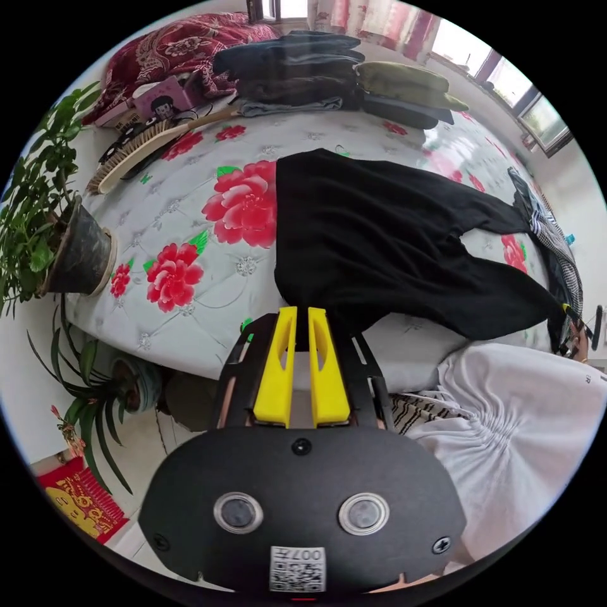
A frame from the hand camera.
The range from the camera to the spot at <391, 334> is 29.0 cm.
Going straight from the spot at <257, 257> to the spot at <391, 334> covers 27.2 cm.
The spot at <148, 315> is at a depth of 27.7 cm.
